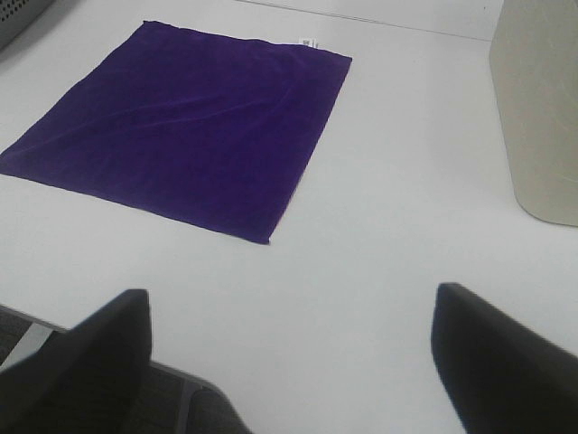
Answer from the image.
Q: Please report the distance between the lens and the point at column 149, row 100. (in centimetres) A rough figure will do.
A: 57
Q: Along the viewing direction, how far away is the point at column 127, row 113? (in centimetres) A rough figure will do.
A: 55
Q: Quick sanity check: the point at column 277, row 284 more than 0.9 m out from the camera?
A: no
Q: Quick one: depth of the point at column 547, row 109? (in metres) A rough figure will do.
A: 0.39
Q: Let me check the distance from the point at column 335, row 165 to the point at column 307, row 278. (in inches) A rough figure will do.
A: 6
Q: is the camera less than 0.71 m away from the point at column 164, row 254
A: yes
